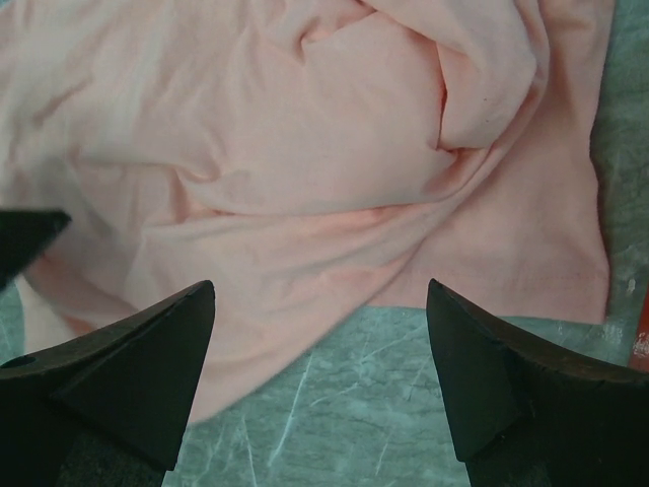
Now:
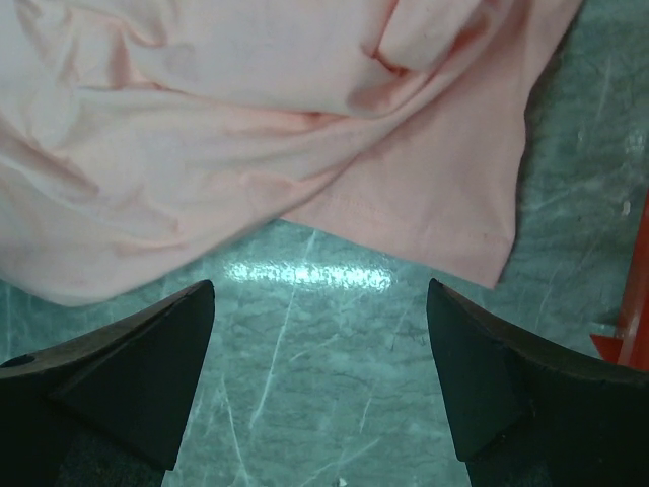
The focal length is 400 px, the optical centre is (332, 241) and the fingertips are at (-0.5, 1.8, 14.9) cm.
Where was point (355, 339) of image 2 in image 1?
[374, 388]
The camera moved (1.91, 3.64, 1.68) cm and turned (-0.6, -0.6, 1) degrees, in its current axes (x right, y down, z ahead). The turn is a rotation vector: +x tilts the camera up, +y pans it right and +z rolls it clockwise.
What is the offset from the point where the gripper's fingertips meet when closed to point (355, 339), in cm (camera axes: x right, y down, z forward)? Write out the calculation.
Same point in image 1: (374, 388)
Lens distortion: small
With the camera's turn undone = (374, 388) rotated by (0.6, 0.6, -1) degrees = (381, 383)
Parallax in y = 383 − 339 = 44 px
Pixels from centre = 383 − 241 = 142 px
Depth = (focal length × move down − pixels from centre × move ahead) / parallax = (400 × 3.64 − 142 × 1.68) / 44 = (1456 − 238.56) / 44 = 1217.44 / 44 = 27.7 cm
Right of the camera = (x − centre x) × depth / focal length = (355 − 332) × 27.7 / 400 = 1.6 cm
Down from the camera = (y − centre y) × depth / focal length = (339 − 241) × 27.7 / 400 = 6.8 cm
Offset = (right, down, depth) − fingertips = (1.6, 6.8, 27.7) − (-0.5, 1.8, 14.9) = (2.1, 5.0, 12.8) cm
Between the fingers? no
